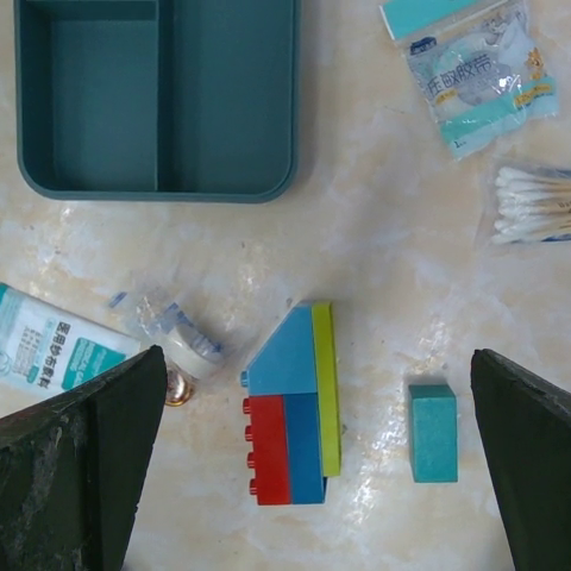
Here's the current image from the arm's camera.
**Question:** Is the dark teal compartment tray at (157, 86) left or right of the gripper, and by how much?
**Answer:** left by 9 cm

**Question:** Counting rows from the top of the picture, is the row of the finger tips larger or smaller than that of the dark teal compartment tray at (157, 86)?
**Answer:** larger

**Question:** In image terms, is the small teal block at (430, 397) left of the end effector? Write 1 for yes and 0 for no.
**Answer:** 0

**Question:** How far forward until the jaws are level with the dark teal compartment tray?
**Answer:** ~19 cm

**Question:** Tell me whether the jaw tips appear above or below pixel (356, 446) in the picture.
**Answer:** above

